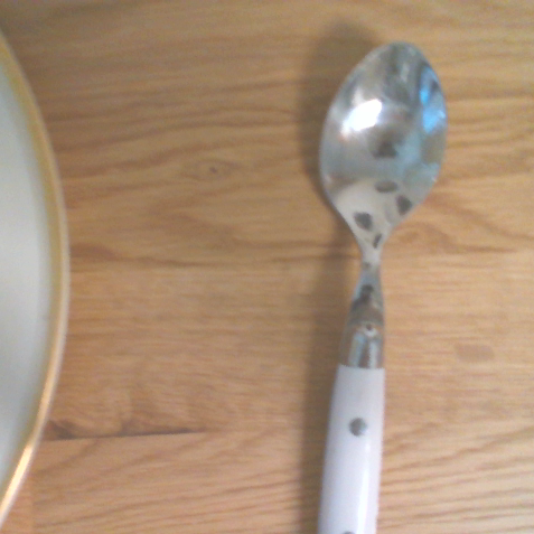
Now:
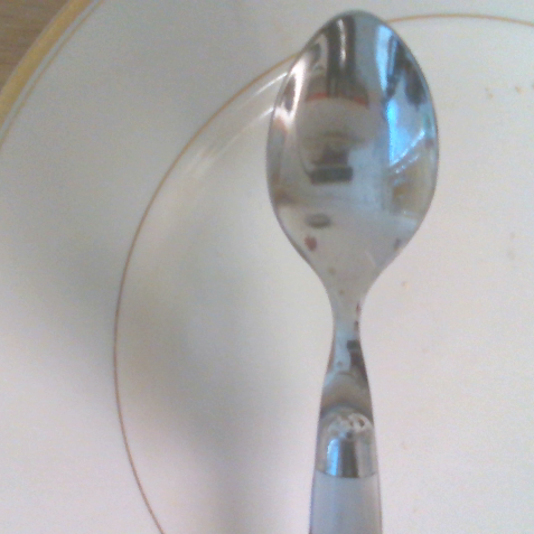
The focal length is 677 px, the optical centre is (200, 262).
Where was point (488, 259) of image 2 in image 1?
out of view
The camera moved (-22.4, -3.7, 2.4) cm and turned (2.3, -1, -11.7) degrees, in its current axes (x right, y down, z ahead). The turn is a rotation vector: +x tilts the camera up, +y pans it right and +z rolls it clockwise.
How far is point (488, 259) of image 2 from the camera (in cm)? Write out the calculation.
Same point in image 1: out of view, so can't triangulate
Estimated depth: about 17.5 cm
